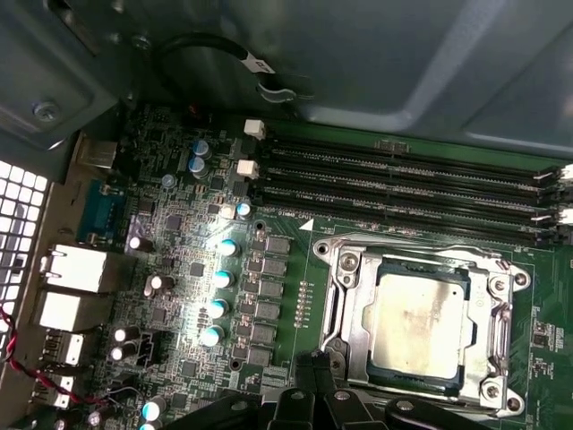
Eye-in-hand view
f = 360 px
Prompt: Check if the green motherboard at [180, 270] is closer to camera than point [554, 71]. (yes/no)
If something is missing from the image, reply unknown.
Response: No.

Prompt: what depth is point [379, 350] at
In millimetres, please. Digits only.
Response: 157

